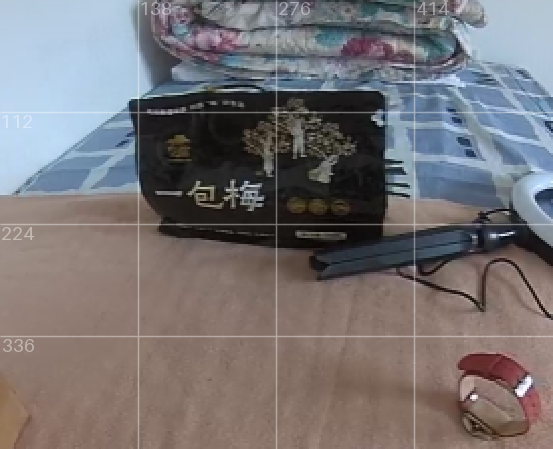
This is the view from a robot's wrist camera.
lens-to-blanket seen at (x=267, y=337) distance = 35.0 centimeters.
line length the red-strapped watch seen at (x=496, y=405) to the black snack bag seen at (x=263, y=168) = 27.5 centimeters.
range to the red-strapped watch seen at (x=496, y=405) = 28.1 centimeters.
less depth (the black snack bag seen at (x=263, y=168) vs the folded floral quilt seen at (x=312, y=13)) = The black snack bag.
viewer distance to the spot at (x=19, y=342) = 35.9 centimeters.
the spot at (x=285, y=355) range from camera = 33.3 centimeters.
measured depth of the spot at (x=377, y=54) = 99.4 centimeters.
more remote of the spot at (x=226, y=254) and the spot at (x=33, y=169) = The spot at (x=33, y=169).
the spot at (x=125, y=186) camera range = 62.1 centimeters.
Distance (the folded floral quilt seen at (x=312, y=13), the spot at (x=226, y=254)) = 75.1 centimeters.
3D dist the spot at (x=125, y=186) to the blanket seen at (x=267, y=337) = 36.7 centimeters.
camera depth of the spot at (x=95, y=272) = 44.0 centimeters.
